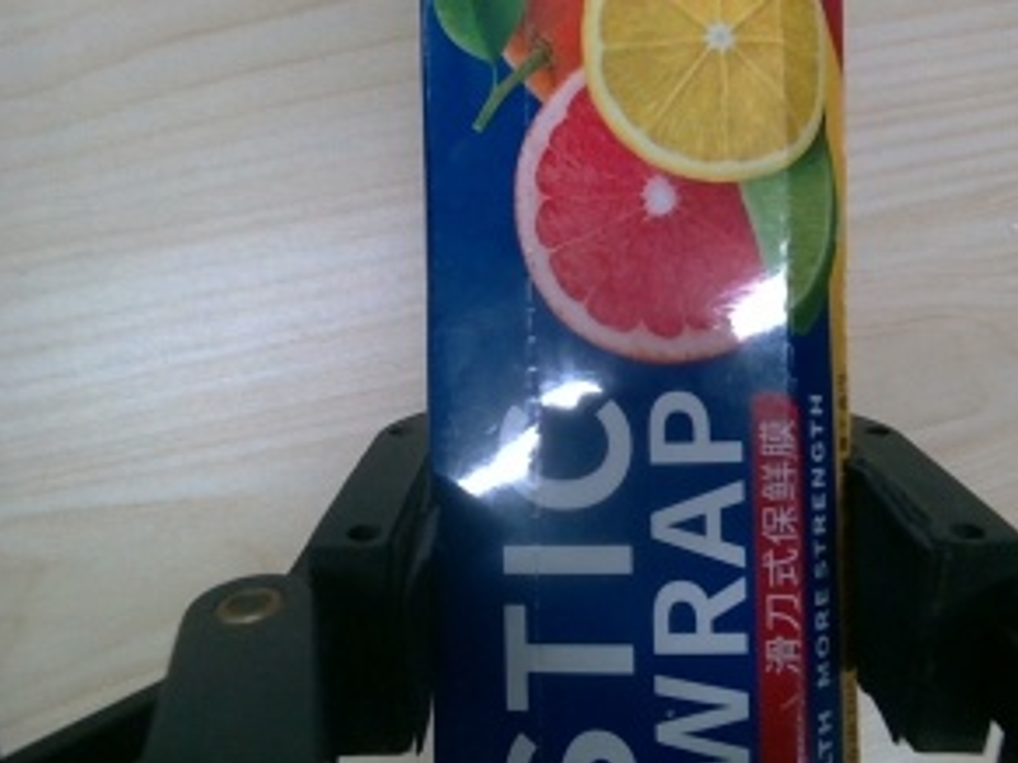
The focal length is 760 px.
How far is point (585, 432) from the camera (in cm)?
8.2
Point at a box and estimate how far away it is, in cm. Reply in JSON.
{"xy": [634, 117], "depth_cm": 8.3}
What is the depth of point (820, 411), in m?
0.082
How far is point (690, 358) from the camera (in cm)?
8.2
